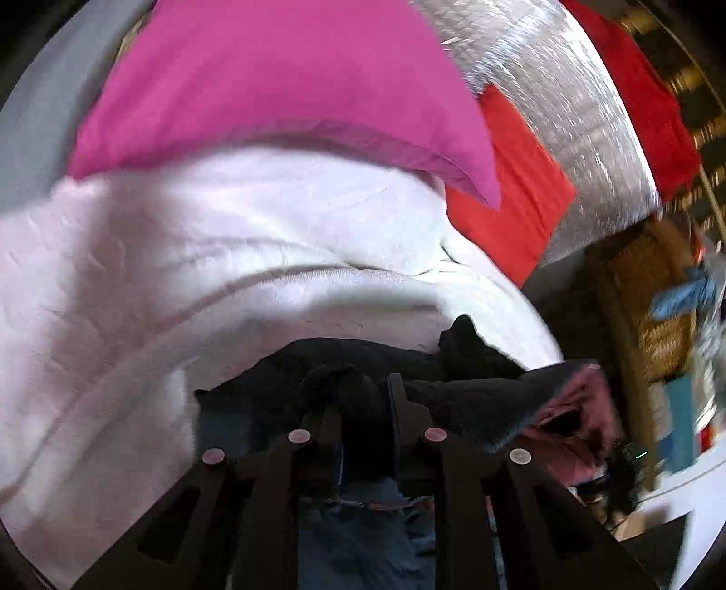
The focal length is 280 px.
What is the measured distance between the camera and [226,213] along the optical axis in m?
0.17

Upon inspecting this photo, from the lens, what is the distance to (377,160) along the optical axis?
8.16 inches

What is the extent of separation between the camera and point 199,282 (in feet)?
0.47

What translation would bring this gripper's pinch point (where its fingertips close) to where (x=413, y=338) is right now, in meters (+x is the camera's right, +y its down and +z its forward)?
(0.045, -0.010, 0.116)

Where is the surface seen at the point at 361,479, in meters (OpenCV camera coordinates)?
(0.000, 0.065, 0.095)

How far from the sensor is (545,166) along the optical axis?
509mm

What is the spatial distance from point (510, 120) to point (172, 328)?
695 mm

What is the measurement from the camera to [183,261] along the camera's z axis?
0.14m

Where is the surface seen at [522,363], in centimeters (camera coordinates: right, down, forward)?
(25.6, 8.3, 39.0)

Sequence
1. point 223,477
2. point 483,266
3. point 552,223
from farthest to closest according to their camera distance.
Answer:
point 552,223 > point 483,266 > point 223,477

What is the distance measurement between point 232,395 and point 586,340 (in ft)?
3.95

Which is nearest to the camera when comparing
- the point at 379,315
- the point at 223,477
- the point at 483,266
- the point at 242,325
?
the point at 223,477

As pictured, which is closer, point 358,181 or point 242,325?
point 242,325

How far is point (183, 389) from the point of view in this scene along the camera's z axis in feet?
0.38

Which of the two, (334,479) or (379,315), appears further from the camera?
(379,315)

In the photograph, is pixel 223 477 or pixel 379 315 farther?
pixel 379 315

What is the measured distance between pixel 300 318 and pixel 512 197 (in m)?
0.54

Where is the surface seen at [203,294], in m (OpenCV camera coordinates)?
(-0.092, -0.010, 0.142)

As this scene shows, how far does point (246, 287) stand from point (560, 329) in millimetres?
1210

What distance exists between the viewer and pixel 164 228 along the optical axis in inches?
5.61

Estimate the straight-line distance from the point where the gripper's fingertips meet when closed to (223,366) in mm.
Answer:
77

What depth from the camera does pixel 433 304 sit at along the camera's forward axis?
0.952 feet

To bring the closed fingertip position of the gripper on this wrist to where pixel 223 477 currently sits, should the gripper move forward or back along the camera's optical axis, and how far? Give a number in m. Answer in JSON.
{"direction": "back", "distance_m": 0.075}

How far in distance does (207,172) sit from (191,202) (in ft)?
0.08

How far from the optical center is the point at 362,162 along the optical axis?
201 mm

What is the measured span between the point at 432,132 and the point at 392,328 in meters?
0.16

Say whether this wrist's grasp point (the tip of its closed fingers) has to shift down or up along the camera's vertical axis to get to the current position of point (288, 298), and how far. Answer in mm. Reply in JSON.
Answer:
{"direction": "up", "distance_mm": 43}
